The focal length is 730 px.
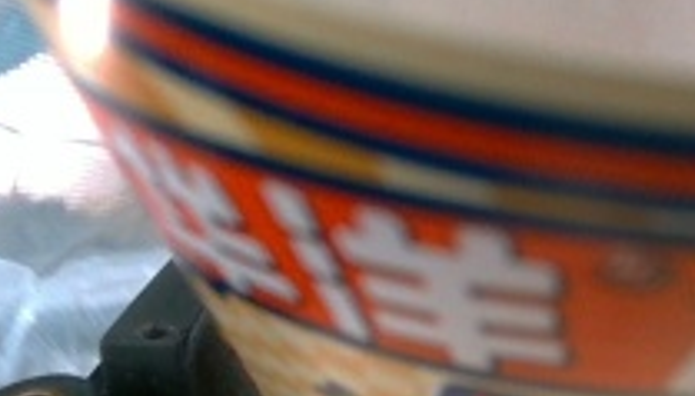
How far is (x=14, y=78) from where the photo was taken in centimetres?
30.9

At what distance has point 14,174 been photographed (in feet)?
1.03

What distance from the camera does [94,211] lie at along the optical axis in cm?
34.1

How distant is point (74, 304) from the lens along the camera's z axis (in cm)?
15.3

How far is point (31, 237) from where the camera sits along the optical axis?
12.87 inches

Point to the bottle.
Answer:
(540, 148)

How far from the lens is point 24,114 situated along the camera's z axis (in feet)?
1.03
